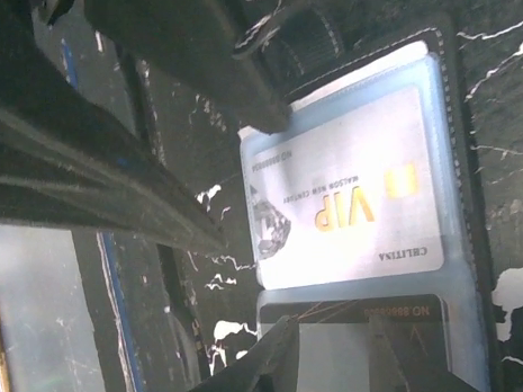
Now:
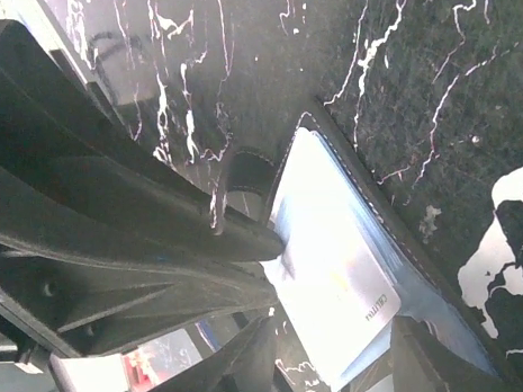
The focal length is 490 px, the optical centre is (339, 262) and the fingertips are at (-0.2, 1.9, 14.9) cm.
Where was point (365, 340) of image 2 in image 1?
[357, 274]
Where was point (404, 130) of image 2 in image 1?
out of view
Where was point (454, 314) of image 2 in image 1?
[476, 303]
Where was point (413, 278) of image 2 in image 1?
[456, 251]
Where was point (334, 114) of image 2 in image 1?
[465, 51]
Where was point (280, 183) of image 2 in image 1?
[344, 77]
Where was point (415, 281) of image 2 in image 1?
[457, 254]
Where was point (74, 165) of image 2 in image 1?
out of view
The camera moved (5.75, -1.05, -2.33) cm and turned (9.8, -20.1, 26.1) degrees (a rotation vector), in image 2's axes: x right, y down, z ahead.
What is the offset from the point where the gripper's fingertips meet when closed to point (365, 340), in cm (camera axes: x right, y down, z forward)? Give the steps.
In image 1: (357, 274)
Lens distortion: small
With the camera's turn undone = (357, 274) rotated by (-9.8, 20.1, -26.1) degrees = (559, 310)
Shift in x = 559 - 365 = 194 px
Pixels from centre = 559 - 339 = 220 px
Depth = (focal length × move right - pixels from centre × move ahead) / shift = (490 × 5.75 - 220 × (-2.33)) / 194 = (2817.5 - (-512.6)) / 194 = 3330.1 / 194 = 17.2 cm
Right of the camera = (x - centre x) × depth / focal length = (365 - 339) × 17.2 / 490 = 0.9 cm
Down from the camera = (y - centre y) × depth / focal length = (340 - 262) × 17.2 / 490 = 2.7 cm
From the fingertips = (right, down, depth) - fingertips = (0.9, 2.7, 17.2) - (-0.2, 1.9, 14.9) = (1.1, 0.8, 2.3) cm
Between the fingers? no
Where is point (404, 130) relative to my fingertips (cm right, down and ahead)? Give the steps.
In image 1: out of view, so can't triangulate
Depth by eye ≈ 13.2 cm
Right of the camera = (x - centre x) × depth / focal length = (404 - 339) × 13.2 / 490 = 1.8 cm
Down from the camera = (y - centre y) × depth / focal length = (130 - 262) × 13.2 / 490 = -3.6 cm
From the fingertips = (right, down, depth) - fingertips = (1.8, -3.6, 13.2) - (-0.2, 1.9, 14.9) = (2.0, -5.5, -1.7) cm
Between the fingers? no
